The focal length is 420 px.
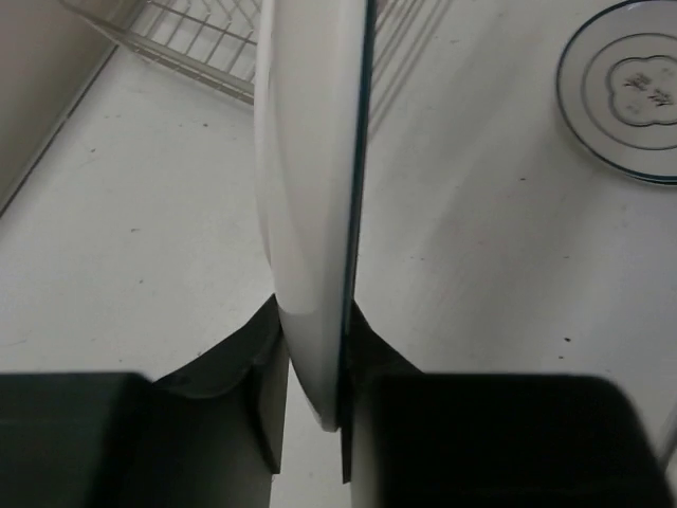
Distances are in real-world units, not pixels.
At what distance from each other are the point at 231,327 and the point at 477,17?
16.45 inches

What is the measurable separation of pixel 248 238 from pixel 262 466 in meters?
0.357

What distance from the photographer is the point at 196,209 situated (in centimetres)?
45.6

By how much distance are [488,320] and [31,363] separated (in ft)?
1.598

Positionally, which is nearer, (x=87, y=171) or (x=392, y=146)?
(x=392, y=146)

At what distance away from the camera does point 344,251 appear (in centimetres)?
8.8

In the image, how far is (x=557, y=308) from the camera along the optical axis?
0.371m

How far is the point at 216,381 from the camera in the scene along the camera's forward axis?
0.073m

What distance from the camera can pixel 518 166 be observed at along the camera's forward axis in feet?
1.315

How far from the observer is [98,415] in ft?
0.117

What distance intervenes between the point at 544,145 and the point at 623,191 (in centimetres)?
8.2

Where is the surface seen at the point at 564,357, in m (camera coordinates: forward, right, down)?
(0.363, 0.206, 0.087)

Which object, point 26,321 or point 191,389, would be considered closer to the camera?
point 191,389

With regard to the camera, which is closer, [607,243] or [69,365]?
[607,243]

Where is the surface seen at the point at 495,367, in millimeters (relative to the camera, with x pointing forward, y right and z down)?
(371, 148, 98)

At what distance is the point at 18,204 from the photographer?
1.643 ft

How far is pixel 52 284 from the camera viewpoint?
470 millimetres
